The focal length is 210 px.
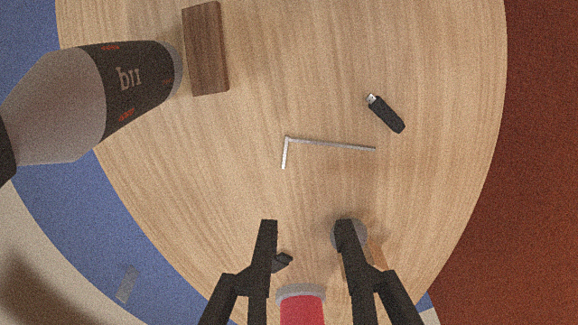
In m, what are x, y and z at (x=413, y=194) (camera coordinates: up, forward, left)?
(-0.038, 0.220, -0.149)

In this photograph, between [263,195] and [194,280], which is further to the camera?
[194,280]

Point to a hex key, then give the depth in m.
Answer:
(319,143), 0.179 m

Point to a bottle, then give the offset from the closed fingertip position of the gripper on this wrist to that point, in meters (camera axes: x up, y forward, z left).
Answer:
(84, 99), offset (0.068, -0.080, 0.096)

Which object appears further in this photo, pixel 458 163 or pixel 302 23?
pixel 458 163

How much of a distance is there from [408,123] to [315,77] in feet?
0.326

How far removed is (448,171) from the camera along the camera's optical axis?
0.205 m

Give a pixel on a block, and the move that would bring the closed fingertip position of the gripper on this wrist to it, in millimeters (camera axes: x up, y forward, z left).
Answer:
(205, 49), offset (124, -6, 72)

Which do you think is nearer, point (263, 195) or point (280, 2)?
point (280, 2)

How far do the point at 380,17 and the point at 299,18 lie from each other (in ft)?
0.216

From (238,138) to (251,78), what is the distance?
0.177 ft

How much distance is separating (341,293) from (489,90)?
40.6 centimetres

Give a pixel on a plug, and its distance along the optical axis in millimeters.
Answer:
(385, 113), 163 millimeters

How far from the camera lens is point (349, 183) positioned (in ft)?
0.681

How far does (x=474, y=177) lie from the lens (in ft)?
0.700

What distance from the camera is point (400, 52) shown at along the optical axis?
14.3 centimetres

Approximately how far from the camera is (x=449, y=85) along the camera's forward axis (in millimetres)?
155

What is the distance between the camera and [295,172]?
199 mm

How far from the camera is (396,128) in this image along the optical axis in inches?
6.70

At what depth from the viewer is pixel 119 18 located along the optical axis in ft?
0.373

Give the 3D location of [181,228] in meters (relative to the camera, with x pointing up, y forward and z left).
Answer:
(-0.085, 0.238, 0.138)
